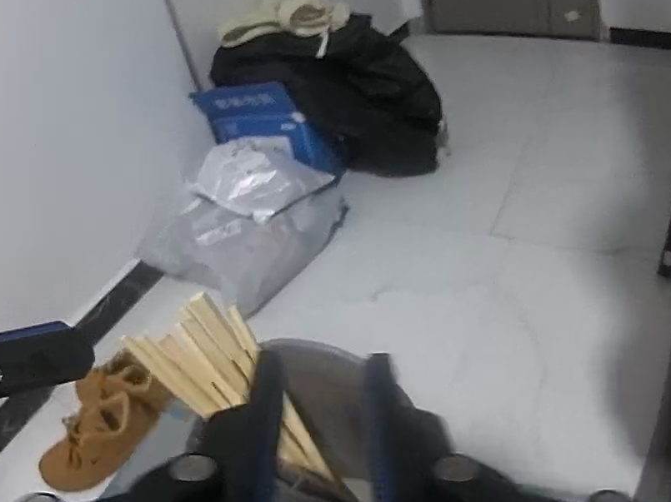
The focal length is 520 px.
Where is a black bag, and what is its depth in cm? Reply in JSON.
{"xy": [362, 95], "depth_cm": 120.4}
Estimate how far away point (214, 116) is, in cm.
129.0
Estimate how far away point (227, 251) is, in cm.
107.7
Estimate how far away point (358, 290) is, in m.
1.07
